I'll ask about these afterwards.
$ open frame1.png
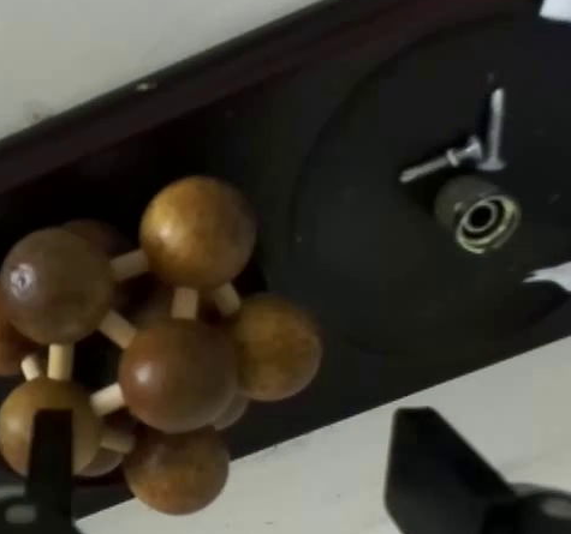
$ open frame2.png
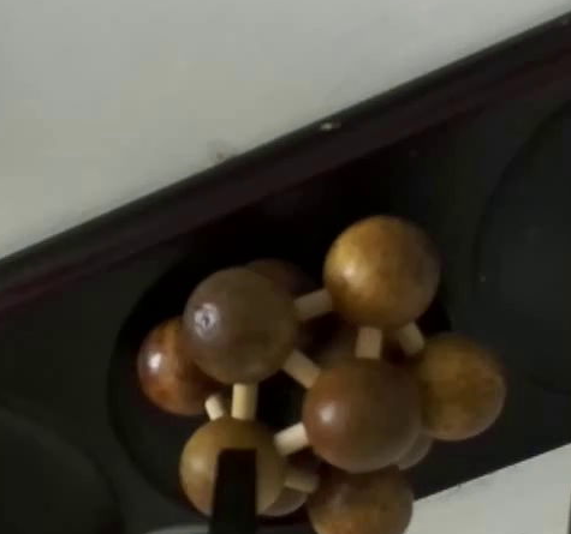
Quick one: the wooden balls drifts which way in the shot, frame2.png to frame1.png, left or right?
left
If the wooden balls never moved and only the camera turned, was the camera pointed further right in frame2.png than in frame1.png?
no
